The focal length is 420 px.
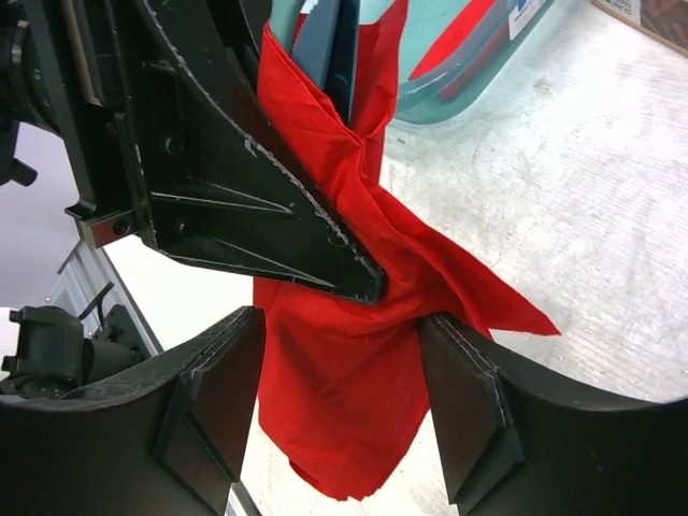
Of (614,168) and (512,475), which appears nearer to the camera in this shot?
(512,475)

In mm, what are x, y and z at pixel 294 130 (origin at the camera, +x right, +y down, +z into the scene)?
(-14, -36, 120)

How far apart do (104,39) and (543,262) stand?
297mm

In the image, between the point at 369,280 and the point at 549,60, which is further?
the point at 549,60

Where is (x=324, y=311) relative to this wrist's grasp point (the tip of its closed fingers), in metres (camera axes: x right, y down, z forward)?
(-0.003, -0.001, -0.008)

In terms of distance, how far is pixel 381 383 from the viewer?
0.481 feet

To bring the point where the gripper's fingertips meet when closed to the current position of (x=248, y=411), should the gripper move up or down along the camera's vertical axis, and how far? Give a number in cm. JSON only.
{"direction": "down", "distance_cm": 2.8}

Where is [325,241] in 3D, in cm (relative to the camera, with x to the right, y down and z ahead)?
(-0.5, -0.5, 12.6)

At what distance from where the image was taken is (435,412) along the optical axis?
0.13 m

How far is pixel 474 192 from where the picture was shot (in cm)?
35.7

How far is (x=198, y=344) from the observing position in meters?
0.10

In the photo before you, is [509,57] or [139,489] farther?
[509,57]

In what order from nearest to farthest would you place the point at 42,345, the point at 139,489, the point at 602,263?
the point at 139,489
the point at 602,263
the point at 42,345

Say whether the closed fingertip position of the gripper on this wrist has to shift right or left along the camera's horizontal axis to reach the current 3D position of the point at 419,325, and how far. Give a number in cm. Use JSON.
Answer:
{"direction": "right", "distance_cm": 2.9}

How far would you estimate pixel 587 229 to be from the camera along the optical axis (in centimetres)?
30.2

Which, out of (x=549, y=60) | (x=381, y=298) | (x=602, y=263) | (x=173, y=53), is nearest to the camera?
(x=173, y=53)

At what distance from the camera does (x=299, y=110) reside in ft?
0.38

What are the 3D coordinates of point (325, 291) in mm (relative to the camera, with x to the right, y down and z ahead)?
(-6, 12, 142)

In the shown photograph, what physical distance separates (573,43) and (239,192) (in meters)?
0.35

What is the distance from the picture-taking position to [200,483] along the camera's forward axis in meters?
0.09

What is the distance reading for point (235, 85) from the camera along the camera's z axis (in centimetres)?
11.9

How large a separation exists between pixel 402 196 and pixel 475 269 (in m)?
0.29

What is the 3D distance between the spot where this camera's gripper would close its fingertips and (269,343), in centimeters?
3.4

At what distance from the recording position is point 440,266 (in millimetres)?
114

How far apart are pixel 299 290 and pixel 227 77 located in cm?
7.1

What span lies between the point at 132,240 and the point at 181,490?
23.99 inches

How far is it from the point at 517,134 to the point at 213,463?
1.136 feet
